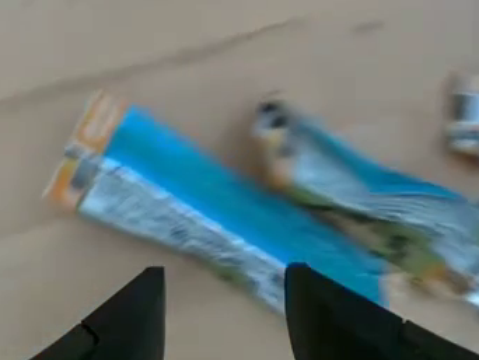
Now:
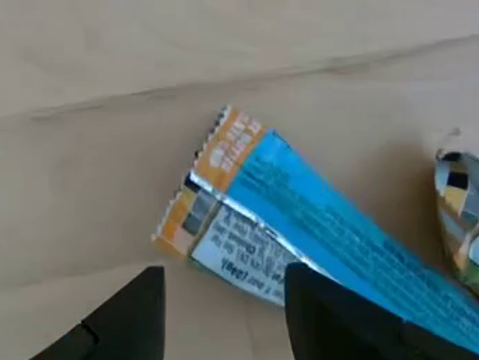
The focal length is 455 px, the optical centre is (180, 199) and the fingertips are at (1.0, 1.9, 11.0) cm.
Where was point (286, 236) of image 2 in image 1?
[154, 182]
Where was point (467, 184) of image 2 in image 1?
[286, 124]
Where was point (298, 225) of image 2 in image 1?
[162, 173]
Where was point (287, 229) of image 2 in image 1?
[154, 177]
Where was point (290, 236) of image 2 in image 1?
[157, 182]
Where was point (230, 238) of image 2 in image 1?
[109, 190]
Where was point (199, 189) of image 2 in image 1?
[78, 157]
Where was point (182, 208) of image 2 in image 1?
[68, 171]
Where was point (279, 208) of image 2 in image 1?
[145, 161]
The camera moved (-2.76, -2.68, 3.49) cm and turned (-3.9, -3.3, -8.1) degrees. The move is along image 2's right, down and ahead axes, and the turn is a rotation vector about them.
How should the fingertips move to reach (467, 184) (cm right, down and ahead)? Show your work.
In image 1: (286, 124)
Lens distortion: small
Without the rotation = (286, 124) rotated by (3.9, 3.3, 8.1) degrees = (328, 109)
Parallax in x = 328 - 467 = -139 px
Pixels from centre = 328 - 180 = 148 px
Depth = (focal length × move right - pixels from centre × move ahead) / parallax = (455 × (-2.76) - 148 × 3.49) / (-139) = (-1255.8 - 516.52) / (-139) = -1772.32 / (-139) = 12.8 cm
Right of the camera = (x - centre x) × depth / focal length = (467 - 180) × 12.8 / 455 = 8.1 cm
Down from the camera = (y - centre y) × depth / focal length = (184 - 199) × 12.8 / 455 = -0.4 cm
Offset = (right, down, depth) - fingertips = (8.1, -0.4, 12.8) - (1.0, 1.9, 11.0) = (7.1, -2.3, 1.8) cm
If I closed now, would that point be between the fingertips? no
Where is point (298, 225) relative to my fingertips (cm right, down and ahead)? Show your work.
In image 1: (162, 173)
Lens distortion: small
Without the rotation = (162, 173) rotated by (3.9, 3.3, 8.1) degrees = (194, 141)
Parallax in x = 194 - 298 = -104 px
Pixels from centre = 194 - 180 = 14 px
Depth = (focal length × move right - pixels from centre × move ahead) / parallax = (455 × (-2.76) - 14 × 3.49) / (-104) = (-1255.8 - 48.86) / (-104) = -1304.66 / (-104) = 12.5 cm
Right of the camera = (x - centre x) × depth / focal length = (298 - 180) × 12.5 / 455 = 3.2 cm
Down from the camera = (y - centre y) × depth / focal length = (225 - 199) × 12.5 / 455 = 0.7 cm
Offset = (right, down, depth) - fingertips = (3.2, 0.7, 12.5) - (1.0, 1.9, 11.0) = (2.2, -1.2, 1.5) cm
If I closed now, would that point be between the fingertips? no
